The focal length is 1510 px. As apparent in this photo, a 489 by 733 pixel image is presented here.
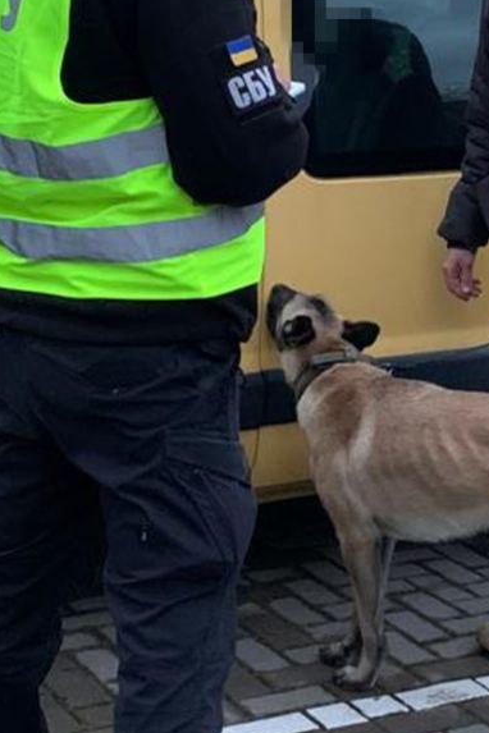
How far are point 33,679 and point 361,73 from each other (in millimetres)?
2211

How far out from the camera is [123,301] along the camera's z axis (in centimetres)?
246

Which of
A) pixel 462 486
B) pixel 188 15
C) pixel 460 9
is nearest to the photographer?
pixel 188 15

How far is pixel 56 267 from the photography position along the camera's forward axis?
250 cm

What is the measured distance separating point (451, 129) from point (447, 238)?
1.34 feet

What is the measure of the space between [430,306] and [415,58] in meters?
0.75

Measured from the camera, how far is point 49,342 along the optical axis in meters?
2.53

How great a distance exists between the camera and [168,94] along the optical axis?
232cm

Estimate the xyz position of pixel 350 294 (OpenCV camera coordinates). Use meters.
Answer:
(0.31, -0.21, 4.44)

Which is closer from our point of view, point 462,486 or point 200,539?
point 200,539

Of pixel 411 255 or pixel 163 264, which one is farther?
pixel 411 255

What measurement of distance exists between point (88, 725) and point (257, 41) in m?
2.06

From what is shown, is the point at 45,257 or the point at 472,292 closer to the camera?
the point at 45,257

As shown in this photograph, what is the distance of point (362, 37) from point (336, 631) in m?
1.75

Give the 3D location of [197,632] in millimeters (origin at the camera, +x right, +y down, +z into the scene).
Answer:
(-78, 447, 2563)

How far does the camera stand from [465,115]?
14.7 ft

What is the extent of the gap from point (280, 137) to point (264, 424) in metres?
2.05

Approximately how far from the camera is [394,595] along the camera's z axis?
4.82 m

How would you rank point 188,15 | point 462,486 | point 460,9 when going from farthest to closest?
point 460,9 > point 462,486 > point 188,15

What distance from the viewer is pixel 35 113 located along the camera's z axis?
95.0 inches

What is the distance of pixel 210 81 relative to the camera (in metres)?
2.30

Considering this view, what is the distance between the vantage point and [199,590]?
255 centimetres

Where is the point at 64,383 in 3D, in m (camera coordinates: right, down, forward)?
(-0.30, 0.03, 2.52)
